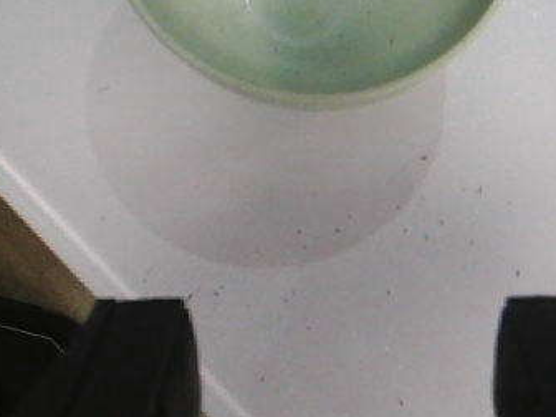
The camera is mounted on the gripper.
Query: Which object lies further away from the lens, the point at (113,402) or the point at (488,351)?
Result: point at (488,351)
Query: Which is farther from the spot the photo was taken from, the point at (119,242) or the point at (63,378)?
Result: point at (119,242)
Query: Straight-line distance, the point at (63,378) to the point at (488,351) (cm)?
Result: 21.5
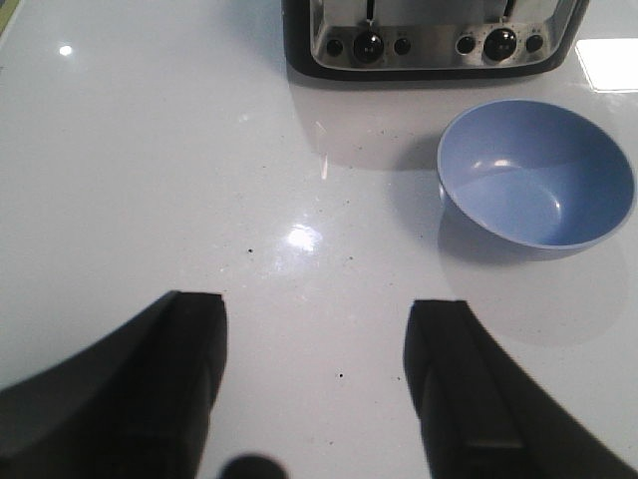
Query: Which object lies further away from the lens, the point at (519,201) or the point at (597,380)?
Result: point at (519,201)
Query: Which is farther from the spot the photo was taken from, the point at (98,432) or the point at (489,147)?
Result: point at (489,147)
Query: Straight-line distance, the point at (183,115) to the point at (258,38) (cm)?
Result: 12.9
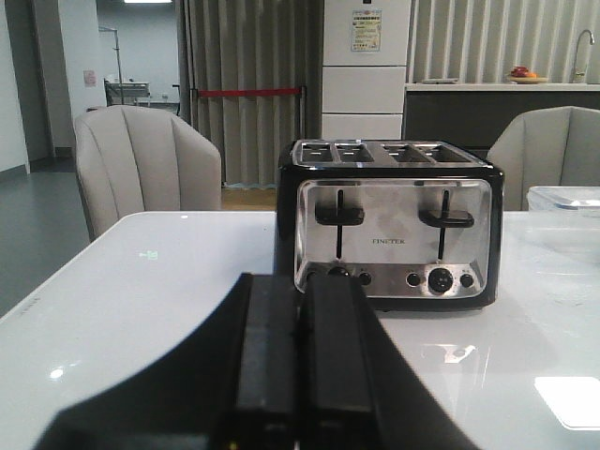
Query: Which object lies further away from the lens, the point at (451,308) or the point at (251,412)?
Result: point at (451,308)
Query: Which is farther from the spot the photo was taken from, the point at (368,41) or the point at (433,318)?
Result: point at (368,41)
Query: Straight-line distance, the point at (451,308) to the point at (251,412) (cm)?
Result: 49.8
